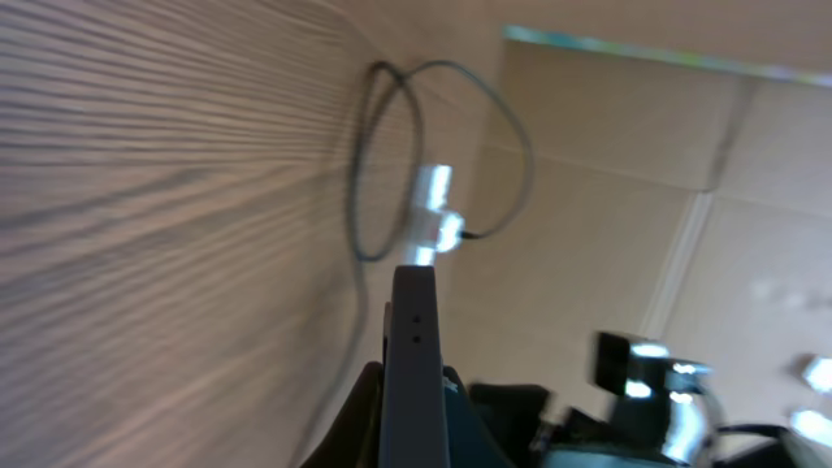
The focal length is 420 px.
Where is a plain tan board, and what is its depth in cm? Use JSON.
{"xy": [625, 116], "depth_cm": 79.9}
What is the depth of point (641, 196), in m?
0.815
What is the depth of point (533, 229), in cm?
89.3
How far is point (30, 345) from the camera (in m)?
0.150
